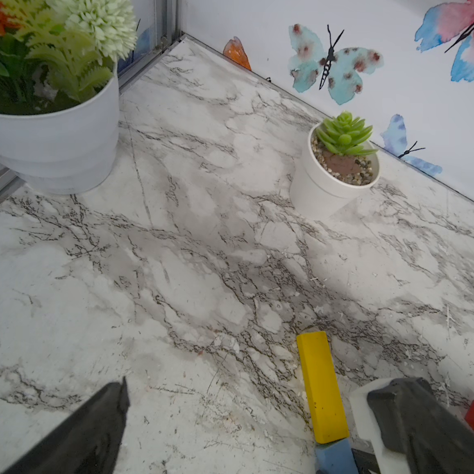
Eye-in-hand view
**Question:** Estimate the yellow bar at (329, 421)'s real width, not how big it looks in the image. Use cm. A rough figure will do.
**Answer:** 3 cm

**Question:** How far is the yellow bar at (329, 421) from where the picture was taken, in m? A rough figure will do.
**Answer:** 0.26 m

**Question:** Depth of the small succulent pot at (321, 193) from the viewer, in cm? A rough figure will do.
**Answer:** 32 cm

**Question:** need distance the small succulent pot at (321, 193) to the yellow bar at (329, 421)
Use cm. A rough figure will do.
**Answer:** 22 cm

